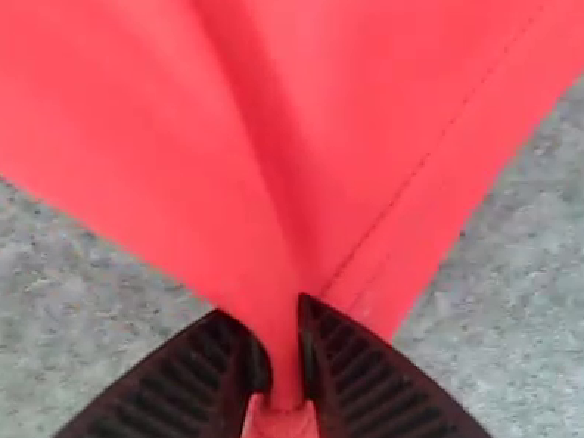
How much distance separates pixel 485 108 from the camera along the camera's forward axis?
15.8 cm

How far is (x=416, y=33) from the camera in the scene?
0.15 m

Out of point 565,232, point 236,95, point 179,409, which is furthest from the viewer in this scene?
point 565,232

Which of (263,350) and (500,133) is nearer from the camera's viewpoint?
(263,350)

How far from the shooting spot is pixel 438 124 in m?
0.16

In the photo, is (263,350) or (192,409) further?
(263,350)

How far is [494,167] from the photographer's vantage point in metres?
0.17

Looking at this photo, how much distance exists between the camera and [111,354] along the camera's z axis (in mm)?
195

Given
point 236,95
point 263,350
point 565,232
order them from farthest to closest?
point 565,232, point 236,95, point 263,350

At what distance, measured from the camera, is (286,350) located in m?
0.13

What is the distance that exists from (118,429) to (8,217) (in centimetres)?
10.1

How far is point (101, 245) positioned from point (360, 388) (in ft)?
0.33

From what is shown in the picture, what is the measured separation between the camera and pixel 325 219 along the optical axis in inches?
6.35

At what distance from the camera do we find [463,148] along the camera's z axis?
0.527ft

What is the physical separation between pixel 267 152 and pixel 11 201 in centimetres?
7.0

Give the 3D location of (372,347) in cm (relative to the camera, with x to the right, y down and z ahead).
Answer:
(1.4, 2.2, 11.6)

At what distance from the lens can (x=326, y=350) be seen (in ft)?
0.39

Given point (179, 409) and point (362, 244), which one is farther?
point (362, 244)

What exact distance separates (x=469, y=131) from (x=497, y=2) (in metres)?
0.03

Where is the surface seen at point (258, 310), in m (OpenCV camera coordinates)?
(-0.006, 0.018, 0.131)

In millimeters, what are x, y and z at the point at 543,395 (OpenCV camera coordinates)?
(79, 56, 207)

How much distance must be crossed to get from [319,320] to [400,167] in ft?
0.17

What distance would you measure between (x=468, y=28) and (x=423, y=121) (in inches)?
0.93
